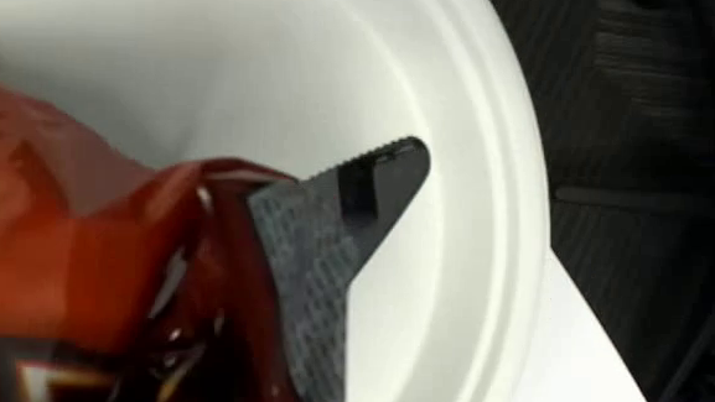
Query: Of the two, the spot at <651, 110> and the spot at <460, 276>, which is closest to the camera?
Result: the spot at <460, 276>
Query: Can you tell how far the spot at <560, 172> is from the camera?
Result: 128.6 cm
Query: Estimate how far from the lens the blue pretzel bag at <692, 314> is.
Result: no blue pretzel bag in view
